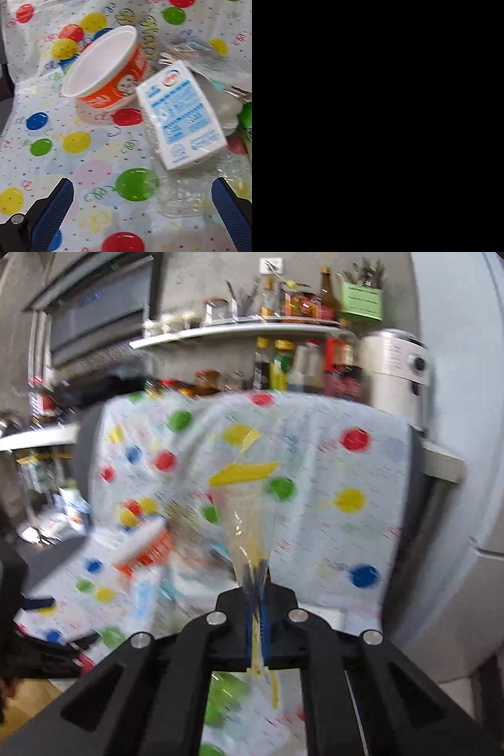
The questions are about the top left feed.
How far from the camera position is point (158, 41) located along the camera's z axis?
0.311 metres

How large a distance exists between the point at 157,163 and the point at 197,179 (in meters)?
0.055

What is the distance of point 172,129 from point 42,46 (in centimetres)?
30.2

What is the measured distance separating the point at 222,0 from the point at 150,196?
0.355 metres

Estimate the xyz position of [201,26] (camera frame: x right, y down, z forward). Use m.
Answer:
(0.137, -0.188, 0.285)

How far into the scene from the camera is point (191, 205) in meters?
0.186

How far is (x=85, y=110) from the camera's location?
0.322 metres

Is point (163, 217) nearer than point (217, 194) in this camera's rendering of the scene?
No

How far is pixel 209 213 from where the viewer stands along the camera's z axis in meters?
0.177

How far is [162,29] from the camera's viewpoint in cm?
29.7

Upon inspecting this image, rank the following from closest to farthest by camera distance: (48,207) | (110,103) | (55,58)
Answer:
(48,207)
(110,103)
(55,58)

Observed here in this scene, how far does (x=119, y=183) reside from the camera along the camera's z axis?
0.708 ft

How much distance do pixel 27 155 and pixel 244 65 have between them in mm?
437

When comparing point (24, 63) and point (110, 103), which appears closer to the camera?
point (110, 103)

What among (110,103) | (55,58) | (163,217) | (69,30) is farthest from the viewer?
(55,58)

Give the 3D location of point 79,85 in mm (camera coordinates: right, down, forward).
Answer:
(-79, -69, 299)

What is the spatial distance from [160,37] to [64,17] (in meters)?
0.183

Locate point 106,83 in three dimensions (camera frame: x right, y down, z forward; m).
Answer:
(-0.024, -0.053, 0.227)

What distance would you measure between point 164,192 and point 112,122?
0.135m

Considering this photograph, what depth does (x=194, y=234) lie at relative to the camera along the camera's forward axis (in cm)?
16.7

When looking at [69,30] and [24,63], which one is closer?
[69,30]

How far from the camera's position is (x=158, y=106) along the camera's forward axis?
20.3cm

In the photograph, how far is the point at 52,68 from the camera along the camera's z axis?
34.5cm
